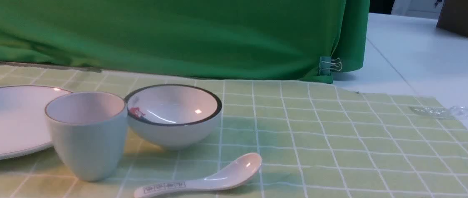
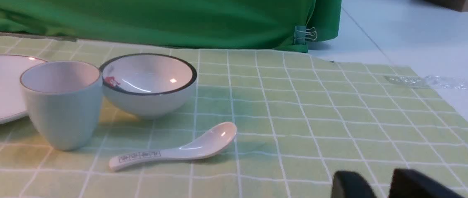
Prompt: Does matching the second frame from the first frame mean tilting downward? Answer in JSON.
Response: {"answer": "yes"}

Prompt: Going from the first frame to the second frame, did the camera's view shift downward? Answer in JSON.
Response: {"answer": "yes"}

